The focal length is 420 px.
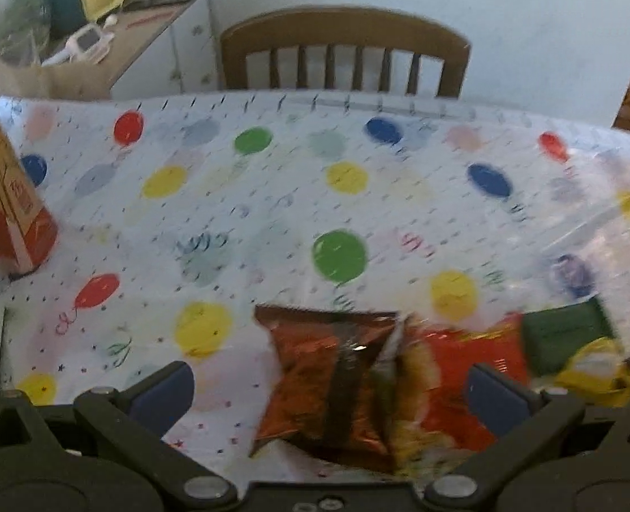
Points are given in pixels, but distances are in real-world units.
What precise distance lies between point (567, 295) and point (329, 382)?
0.21 m

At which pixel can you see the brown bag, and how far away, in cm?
[336,369], 20.5 cm

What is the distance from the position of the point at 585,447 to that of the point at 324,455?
15.6 centimetres

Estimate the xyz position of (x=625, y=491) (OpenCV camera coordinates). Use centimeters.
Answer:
(4.8, 3.7, 4.5)

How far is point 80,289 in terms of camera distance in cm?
29.3

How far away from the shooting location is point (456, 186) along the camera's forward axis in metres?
0.37

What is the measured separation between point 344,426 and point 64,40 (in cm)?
81.8

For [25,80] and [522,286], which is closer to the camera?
[522,286]

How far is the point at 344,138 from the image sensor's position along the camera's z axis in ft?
1.38

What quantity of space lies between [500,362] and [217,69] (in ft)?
3.32

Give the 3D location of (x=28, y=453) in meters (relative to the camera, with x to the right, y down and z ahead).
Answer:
(-0.054, 0.036, 0.059)

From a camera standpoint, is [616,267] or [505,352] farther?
[616,267]

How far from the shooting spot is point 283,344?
0.721 ft

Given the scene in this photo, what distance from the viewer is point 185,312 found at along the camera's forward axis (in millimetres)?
283

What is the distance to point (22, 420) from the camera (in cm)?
7.1

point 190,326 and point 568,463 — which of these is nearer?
point 568,463

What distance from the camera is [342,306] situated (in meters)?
0.29

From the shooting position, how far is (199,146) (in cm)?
41.4
